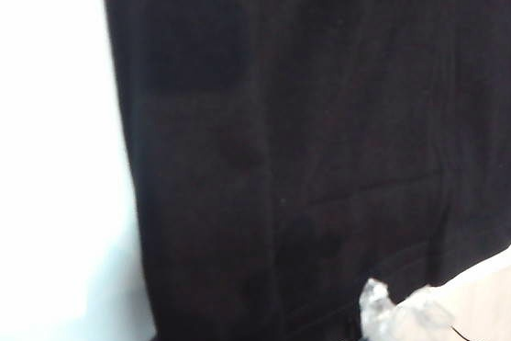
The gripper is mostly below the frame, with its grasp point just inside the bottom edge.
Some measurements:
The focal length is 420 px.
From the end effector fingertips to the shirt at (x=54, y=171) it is 0.054 meters.
